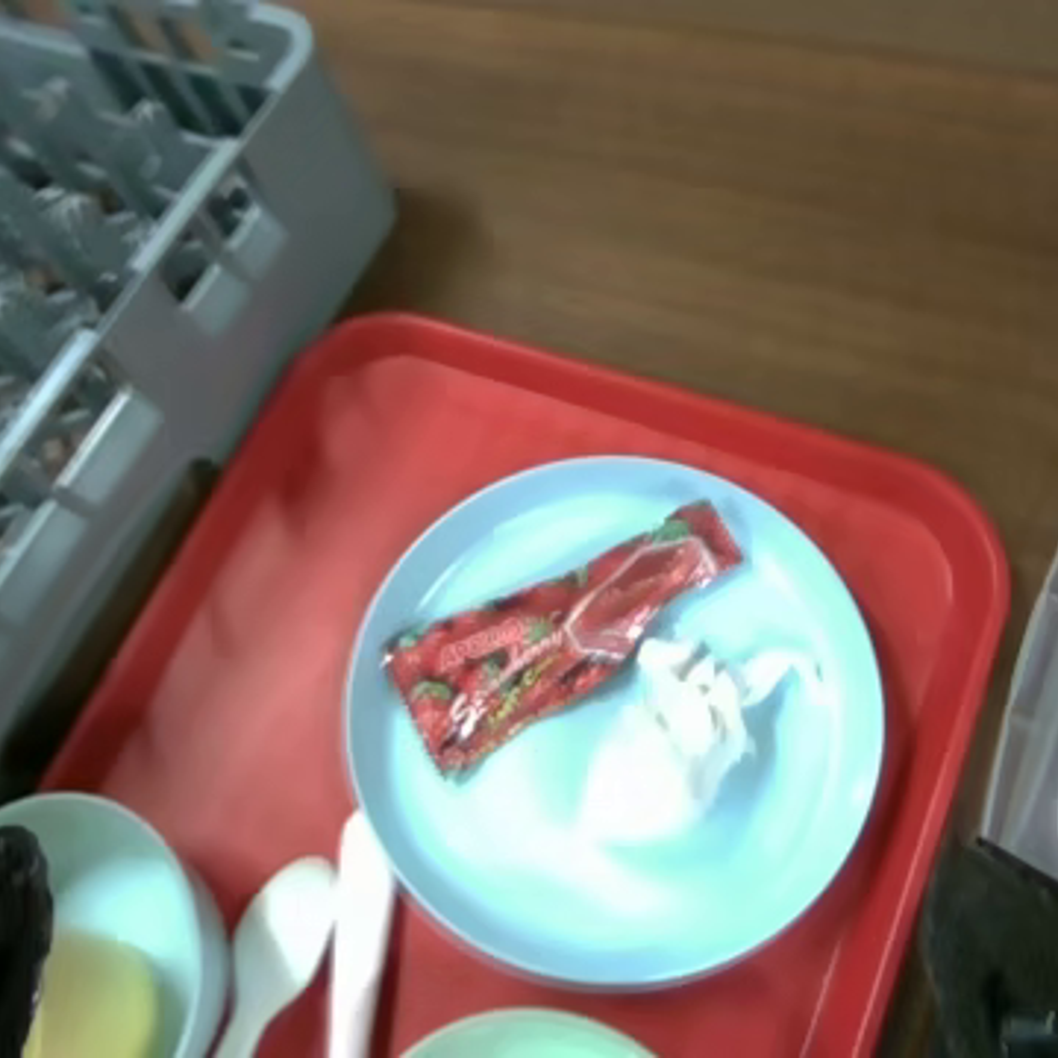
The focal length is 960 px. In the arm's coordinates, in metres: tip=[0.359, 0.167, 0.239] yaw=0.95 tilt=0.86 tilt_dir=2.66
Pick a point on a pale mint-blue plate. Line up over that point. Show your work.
Pale mint-blue plate: pixel (601, 915)
Where the gripper would land: (605, 933)
Offset right in the picture ~ -0.001 m
Offset up in the picture ~ 0.005 m
Picture right, in the arm's axes = (cos(yaw), sin(yaw)) = (cos(0.95), sin(0.95)) = (0.582, 0.813)
Picture up, in the arm's axes = (-sin(yaw), cos(yaw)) = (-0.813, 0.582)
Move = offset right * picture right + offset up * picture up = -0.001 * (0.582, 0.813) + 0.005 * (-0.813, 0.582) = (-0.005, 0.002) m
Goal = tip + move = (0.359, 0.167) + (-0.005, 0.002) = (0.354, 0.169) m
Distance to move = sqrt((-0.005)**2 + 0.002**2) = 0.005 m
Lined up before the move (within 0.02 m)? 0.005 < 0.02, so yes
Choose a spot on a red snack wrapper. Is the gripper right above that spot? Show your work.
Red snack wrapper: pixel (509, 659)
Where the gripper would land: (605, 933)
Offset right in the picture ~ -0.031 m
Offset up in the picture ~ 0.093 m
Picture right, in the arm's axes = (cos(yaw), sin(yaw)) = (cos(0.95), sin(0.95)) = (0.582, 0.813)
Picture up, in the arm's axes = (-sin(yaw), cos(yaw)) = (-0.813, 0.582)
Move = offset right * picture right + offset up * picture up = -0.031 * (0.582, 0.813) + 0.093 * (-0.813, 0.582) = (-0.094, 0.029) m
Goal = tip + move = (0.359, 0.167) + (-0.094, 0.029) = (0.265, 0.196) m
Distance to move = sqrt((-0.094)**2 + 0.029**2) = 0.098 m
Lined up (within 0.02 m)? 0.098 >= 0.02, so no
